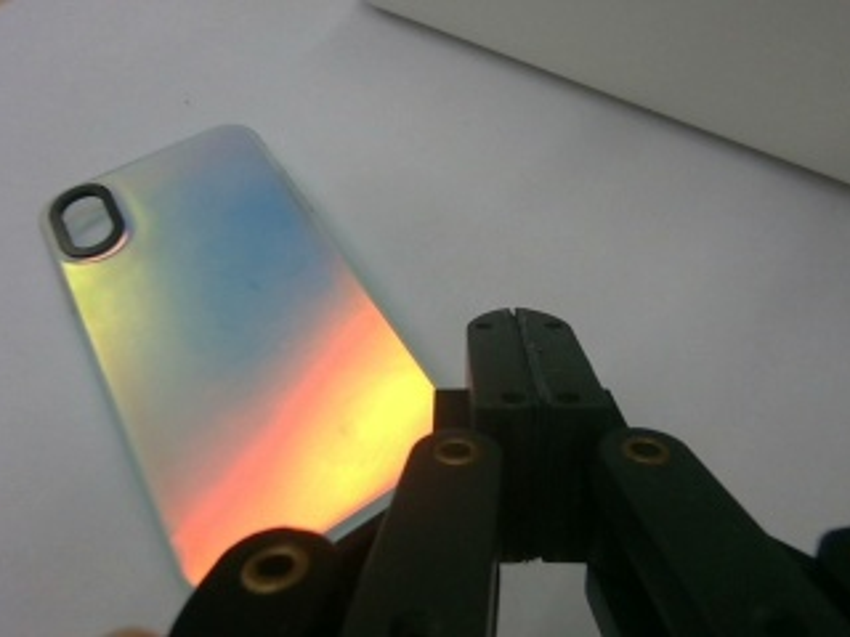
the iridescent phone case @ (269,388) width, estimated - 7.7 cm
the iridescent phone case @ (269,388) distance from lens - 16.1 cm
